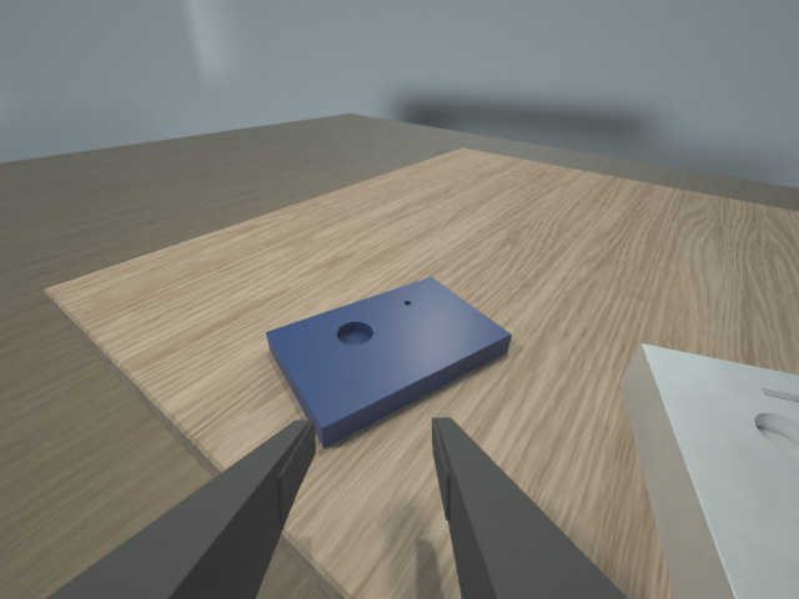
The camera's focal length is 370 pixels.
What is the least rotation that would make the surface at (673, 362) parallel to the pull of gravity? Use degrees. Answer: around 90 deg
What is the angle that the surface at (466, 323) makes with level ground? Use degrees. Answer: around 0 deg
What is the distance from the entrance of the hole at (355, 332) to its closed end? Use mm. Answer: around 9mm
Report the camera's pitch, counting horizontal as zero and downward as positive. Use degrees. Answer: around 35 deg
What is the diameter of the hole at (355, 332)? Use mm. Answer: around 24mm
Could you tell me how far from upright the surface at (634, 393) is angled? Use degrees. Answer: around 0 deg
